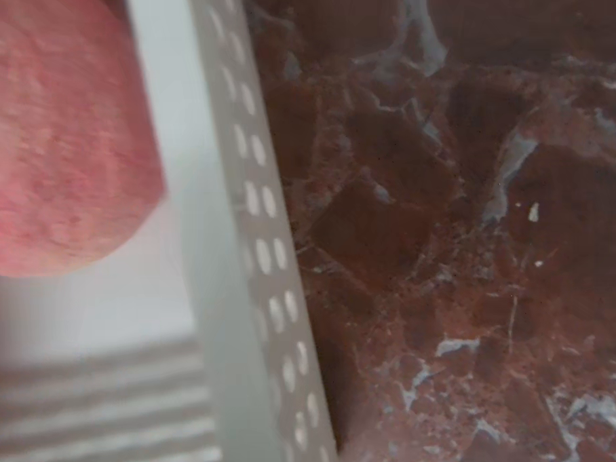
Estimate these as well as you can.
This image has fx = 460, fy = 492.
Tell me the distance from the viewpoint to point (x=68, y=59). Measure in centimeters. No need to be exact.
12 centimeters
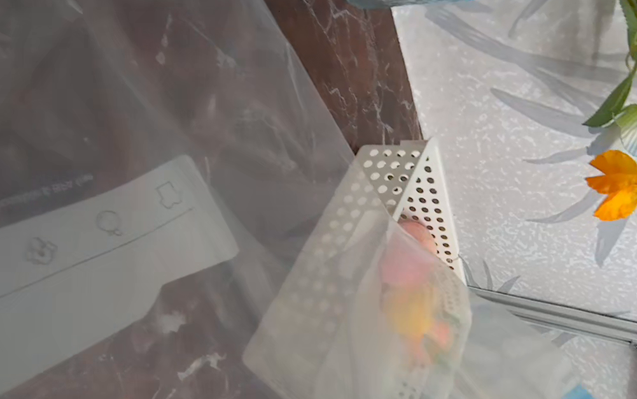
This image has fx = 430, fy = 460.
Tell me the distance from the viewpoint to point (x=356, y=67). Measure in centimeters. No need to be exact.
44 centimeters
